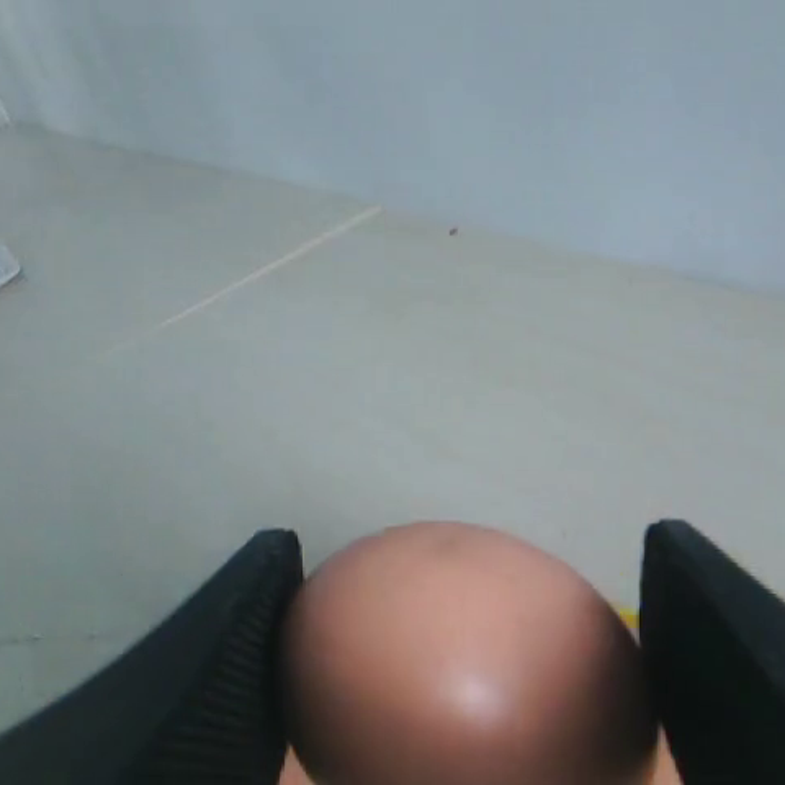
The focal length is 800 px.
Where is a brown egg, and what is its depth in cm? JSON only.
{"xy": [453, 658], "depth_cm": 8.6}
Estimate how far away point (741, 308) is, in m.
0.477
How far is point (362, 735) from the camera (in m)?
0.068
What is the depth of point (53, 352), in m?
0.664
